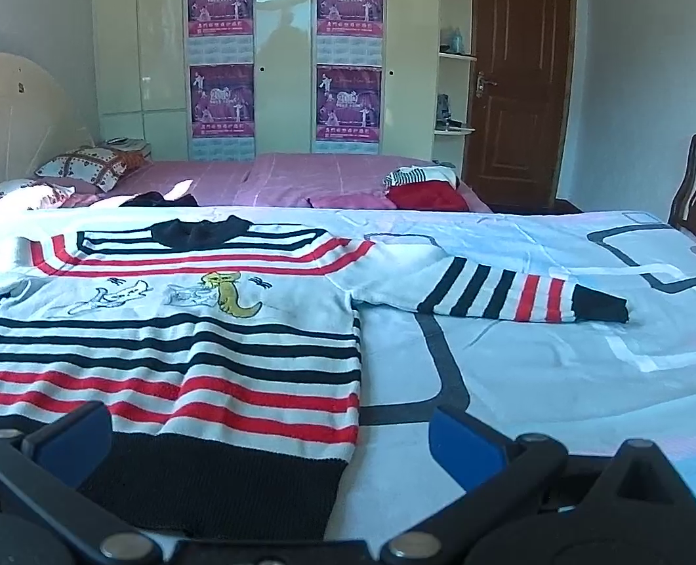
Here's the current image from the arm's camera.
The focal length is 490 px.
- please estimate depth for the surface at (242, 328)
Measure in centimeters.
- The camera is 49.0 centimeters from the surface at (242, 328).
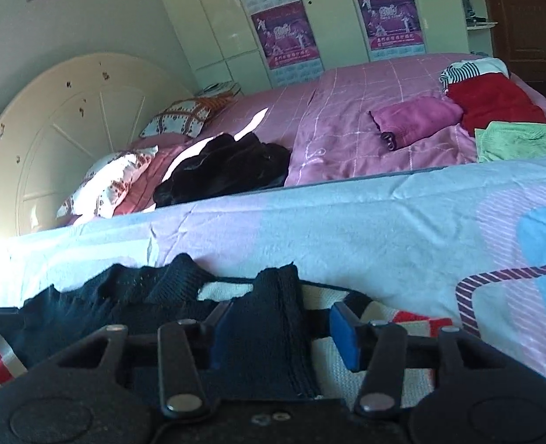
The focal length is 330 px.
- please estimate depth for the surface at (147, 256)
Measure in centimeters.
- The camera is 31.0 centimeters from the surface at (147, 256).
